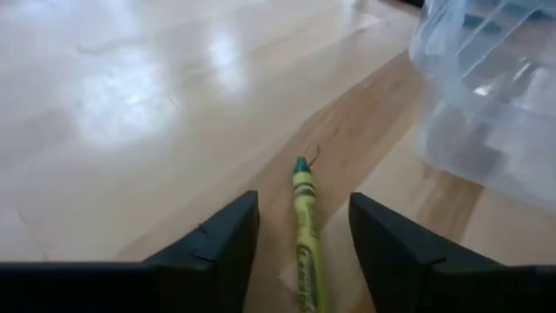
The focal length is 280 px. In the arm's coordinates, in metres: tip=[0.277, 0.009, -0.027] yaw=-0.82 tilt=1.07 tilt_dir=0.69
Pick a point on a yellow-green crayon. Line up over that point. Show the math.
Yellow-green crayon: pixel (302, 182)
Spot straight below the gripper: (306, 207)
Error right in the image ~ -0.002 m
Error up in the image ~ 0.008 m
Image right, in the arm's axes = (cos(yaw), sin(yaw)) = (cos(-0.82), sin(-0.82)) = (0.682, -0.731)
Image up, in the arm's axes = (-sin(yaw), cos(yaw)) = (0.731, 0.682)
Move = error right * image right + error up * image up = -0.002 * (0.682, -0.731) + 0.008 * (0.731, 0.682) = (0.004, 0.007) m
Target = tip + move = (0.277, 0.009) + (0.004, 0.007) = (0.281, 0.016) m
Distance to move = sqrt(0.004**2 + 0.007**2) = 0.008 m
Already lined up (within 0.02 m)? 0.008 < 0.02, so yes
